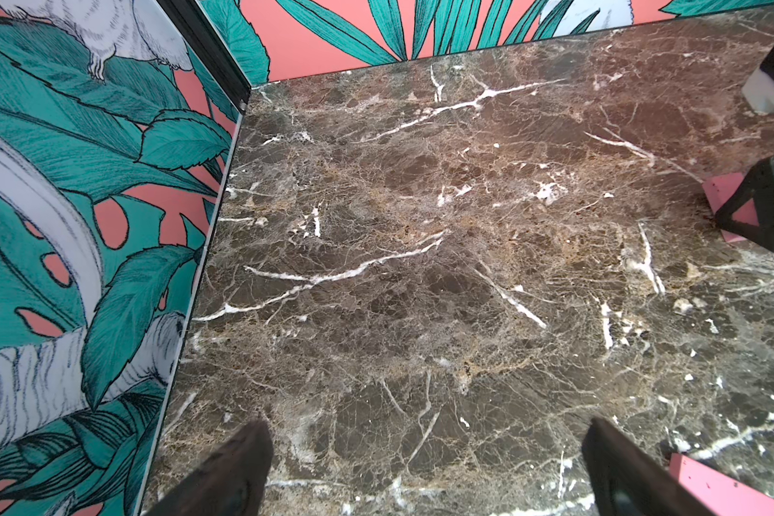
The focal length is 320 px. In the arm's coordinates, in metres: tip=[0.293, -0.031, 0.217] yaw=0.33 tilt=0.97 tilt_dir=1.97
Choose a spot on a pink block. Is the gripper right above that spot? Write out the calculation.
Pink block: at (721, 186)
Going straight down, the gripper lands at: (453, 437)
Gap right in the image ≈ 0.275 m
Gap up in the image ≈ 0.203 m
Image right, in the arm's axes = (cos(yaw), sin(yaw)) = (cos(0.33), sin(0.33)) = (0.946, 0.324)
Image up, in the arm's axes = (-sin(yaw), cos(yaw)) = (-0.324, 0.946)
Move = gap right × image right + gap up × image up = 0.275 × (0.946, 0.324) + 0.203 × (-0.324, 0.946) = (0.194, 0.281) m
Target = tip + move = (0.293, -0.031) + (0.194, 0.281) = (0.487, 0.250) m
Distance to move = √(0.194² + 0.281²) = 0.341 m
Lined up (within 0.02 m)? 0.341 ≥ 0.02, so no
